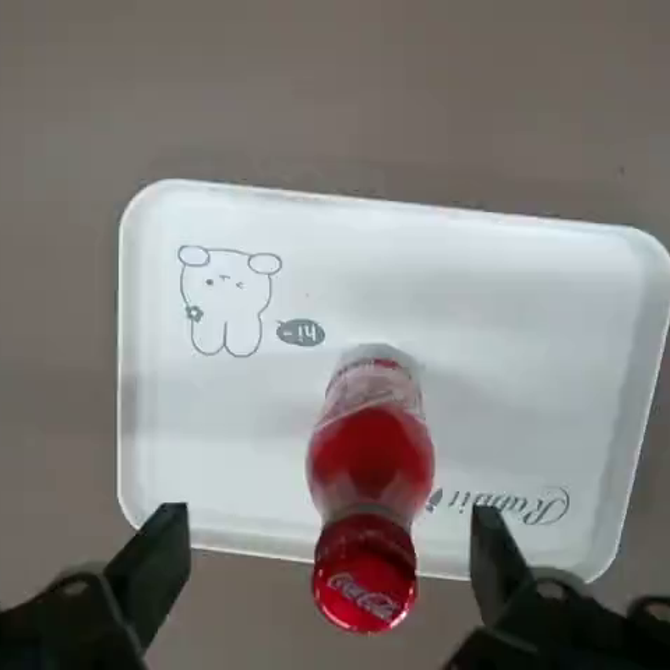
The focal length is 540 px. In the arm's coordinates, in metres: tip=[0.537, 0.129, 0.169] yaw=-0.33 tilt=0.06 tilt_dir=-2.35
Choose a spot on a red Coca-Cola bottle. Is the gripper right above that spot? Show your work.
Red Coca-Cola bottle: at (369, 466)
Spot straight below the gripper: (332, 518)
Gap right in the picture ~ 0.009 m
Gap up in the picture ~ 0.004 m
Picture right, in the arm's axes = (cos(yaw), sin(yaw)) = (cos(-0.33), sin(-0.33)) = (0.946, -0.324)
Picture up, in the arm's axes = (-sin(yaw), cos(yaw)) = (0.324, 0.946)
Move = gap right * picture right + gap up * picture up = 0.009 * (0.946, -0.324) + 0.004 * (0.324, 0.946) = (0.010, 0.001) m
Goal = tip + move = (0.537, 0.129) + (0.010, 0.001) = (0.547, 0.130) m
Distance to move = sqrt(0.010**2 + 0.001**2) = 0.010 m
Lined up (within 0.02 m)? 0.010 < 0.02, so yes
